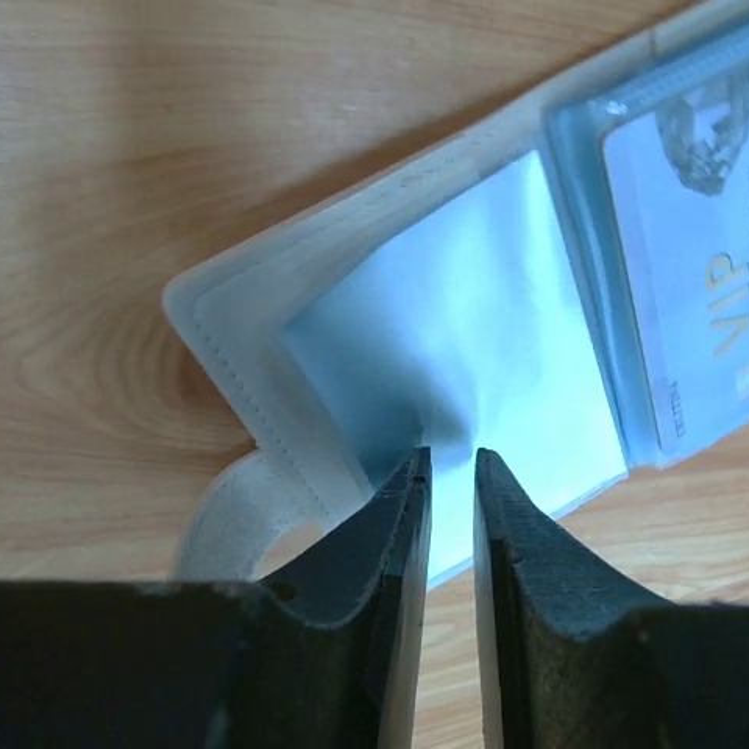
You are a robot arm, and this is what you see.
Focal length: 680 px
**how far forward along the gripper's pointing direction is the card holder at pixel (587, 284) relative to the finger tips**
0.024 m

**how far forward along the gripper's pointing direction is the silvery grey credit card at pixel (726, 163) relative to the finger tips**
0.038 m

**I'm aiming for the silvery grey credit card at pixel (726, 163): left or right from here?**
right

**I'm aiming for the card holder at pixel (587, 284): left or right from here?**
right

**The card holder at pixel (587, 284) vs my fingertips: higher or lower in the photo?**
higher

